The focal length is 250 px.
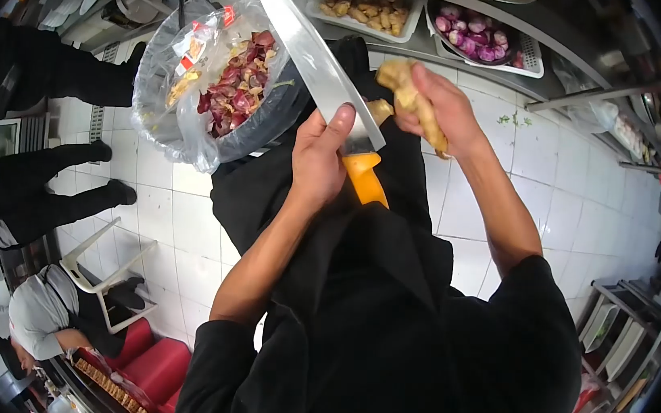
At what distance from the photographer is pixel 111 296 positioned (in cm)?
86.3

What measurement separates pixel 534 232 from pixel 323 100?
1.146 ft

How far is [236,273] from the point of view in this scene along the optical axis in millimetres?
312

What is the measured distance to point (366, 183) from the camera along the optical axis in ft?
0.934

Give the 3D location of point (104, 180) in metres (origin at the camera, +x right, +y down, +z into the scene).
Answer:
(-1.294, -0.147, 0.971)

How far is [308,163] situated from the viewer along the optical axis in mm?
244

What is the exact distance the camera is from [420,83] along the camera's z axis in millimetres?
220

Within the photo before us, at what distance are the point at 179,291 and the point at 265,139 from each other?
1.129 m

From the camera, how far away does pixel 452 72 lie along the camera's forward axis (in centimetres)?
76.6

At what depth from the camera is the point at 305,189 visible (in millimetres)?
258

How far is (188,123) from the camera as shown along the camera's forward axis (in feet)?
1.241

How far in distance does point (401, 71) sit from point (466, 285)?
1.016 metres

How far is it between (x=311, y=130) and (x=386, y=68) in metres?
0.103

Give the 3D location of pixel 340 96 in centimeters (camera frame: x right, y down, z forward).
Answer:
(1.0, -11.3, 23.9)

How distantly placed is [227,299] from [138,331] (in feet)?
3.920

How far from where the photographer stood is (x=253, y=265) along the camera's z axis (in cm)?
29.9

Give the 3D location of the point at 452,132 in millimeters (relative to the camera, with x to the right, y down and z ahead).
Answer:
(135, -80, 241)
